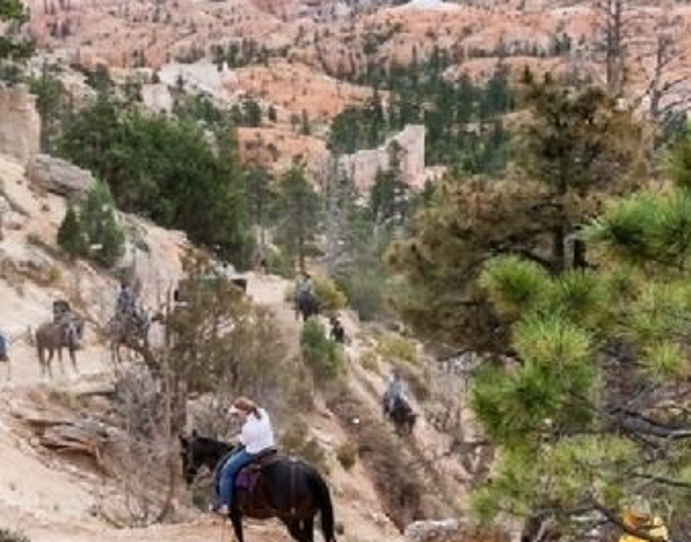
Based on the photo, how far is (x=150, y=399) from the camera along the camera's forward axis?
19579mm

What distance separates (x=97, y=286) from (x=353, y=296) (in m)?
16.5

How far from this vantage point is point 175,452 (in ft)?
64.9

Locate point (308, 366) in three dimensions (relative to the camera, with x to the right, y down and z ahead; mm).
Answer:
(-833, 2112, 29122)

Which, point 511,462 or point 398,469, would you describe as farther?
point 398,469

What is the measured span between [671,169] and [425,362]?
28901 mm

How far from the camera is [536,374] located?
715cm

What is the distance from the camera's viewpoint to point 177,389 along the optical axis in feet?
67.4

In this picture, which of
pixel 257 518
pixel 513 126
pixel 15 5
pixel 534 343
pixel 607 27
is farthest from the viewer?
pixel 15 5

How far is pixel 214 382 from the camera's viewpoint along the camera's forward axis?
73.5 ft

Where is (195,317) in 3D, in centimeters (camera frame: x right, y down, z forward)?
(-248, 76, 2149)

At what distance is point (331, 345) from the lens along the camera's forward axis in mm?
30335

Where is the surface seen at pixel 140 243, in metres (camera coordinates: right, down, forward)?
(-6.21, -0.84, 39.21)

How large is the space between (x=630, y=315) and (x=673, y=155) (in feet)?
3.41

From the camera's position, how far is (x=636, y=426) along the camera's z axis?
8.38 meters

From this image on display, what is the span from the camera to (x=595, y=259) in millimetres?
7753

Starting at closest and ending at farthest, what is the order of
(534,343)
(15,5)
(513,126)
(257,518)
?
1. (534,343)
2. (257,518)
3. (513,126)
4. (15,5)

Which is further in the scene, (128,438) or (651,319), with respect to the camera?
(128,438)

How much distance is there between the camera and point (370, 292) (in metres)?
49.4

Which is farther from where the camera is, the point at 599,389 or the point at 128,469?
the point at 128,469

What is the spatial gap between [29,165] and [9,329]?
44.5ft

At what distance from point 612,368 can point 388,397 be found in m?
18.2

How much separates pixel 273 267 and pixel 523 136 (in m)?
40.3
